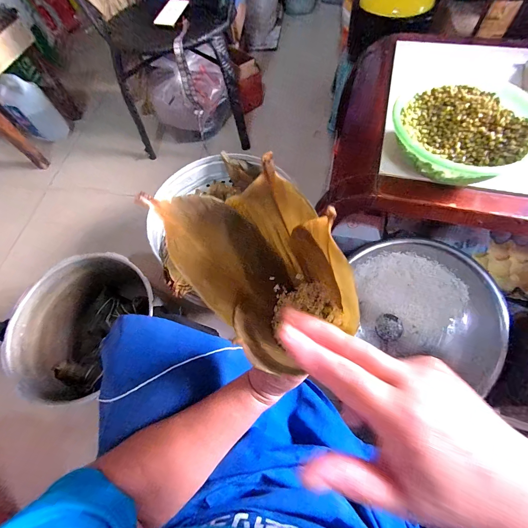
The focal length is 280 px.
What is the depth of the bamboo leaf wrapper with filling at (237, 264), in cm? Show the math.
Opposite edges: (173, 196), (300, 373)
Physical size ≈ 16.3 cm
Size in pixels = √((300 - 173)² + (373 - 196)²) = 218 px
Distance = focal length × physical size / size in pixels = 280 × 16.3 / 218 = 20.9 cm
